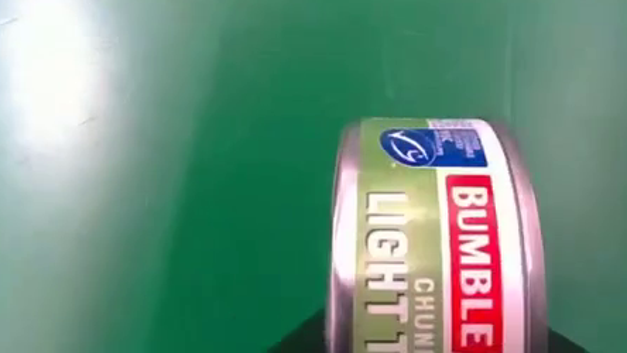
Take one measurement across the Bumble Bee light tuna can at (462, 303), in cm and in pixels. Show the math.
Actual size ≈ 3.5 cm
Edges: (328, 303), (545, 303)
Size in pixels = 545 − 328 = 217 px
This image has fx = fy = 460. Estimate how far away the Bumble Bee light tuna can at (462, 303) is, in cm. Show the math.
Distance = focal length × actual size / size in pixels = 460 × 3.5 / 217 = 7.4 cm
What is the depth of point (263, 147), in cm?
17.8
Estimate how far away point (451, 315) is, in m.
0.071
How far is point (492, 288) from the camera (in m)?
0.072
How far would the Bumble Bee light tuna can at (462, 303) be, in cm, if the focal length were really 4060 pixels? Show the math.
Distance = focal length × actual size / size in pixels = 4060 × 3.5 / 217 = 65.5 cm
